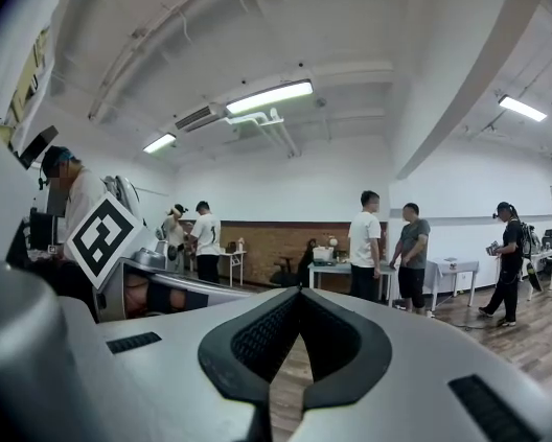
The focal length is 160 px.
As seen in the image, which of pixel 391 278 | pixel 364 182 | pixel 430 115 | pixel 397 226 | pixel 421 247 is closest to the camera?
pixel 430 115

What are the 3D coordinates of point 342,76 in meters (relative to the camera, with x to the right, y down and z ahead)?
(0.794, -1.872, 1.444)

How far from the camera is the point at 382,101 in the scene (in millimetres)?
1693

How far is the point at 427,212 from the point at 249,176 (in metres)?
3.505

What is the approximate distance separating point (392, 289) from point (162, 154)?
556.0 cm

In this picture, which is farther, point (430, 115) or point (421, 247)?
point (421, 247)

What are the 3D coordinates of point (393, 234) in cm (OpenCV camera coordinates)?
(191.4, 25.4, 215.4)

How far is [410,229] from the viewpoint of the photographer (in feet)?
5.006

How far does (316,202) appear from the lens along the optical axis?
2776mm

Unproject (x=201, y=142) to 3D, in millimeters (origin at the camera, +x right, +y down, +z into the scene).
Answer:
(-1374, -1368, 2553)

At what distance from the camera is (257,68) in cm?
156.4

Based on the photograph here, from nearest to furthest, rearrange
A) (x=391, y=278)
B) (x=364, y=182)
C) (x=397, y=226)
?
(x=391, y=278) < (x=397, y=226) < (x=364, y=182)

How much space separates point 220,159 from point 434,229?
4776 mm

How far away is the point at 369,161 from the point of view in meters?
2.407

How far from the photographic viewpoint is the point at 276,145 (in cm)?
265.1

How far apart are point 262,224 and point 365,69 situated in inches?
122.42

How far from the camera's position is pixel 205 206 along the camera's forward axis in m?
2.304

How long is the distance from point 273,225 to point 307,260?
1.134 metres

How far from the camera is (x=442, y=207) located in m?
1.790

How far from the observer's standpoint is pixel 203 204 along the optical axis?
2301mm

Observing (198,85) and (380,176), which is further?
(380,176)

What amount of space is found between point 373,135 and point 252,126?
7.526ft
